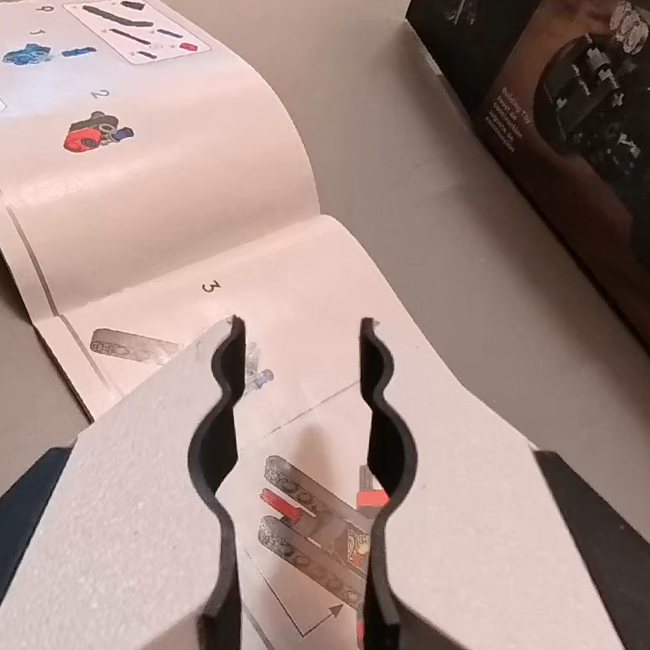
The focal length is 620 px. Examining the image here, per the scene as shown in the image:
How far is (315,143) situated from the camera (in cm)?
24.3

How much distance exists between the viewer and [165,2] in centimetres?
26.2

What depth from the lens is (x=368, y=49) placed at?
286 mm

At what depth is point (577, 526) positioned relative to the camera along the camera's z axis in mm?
80
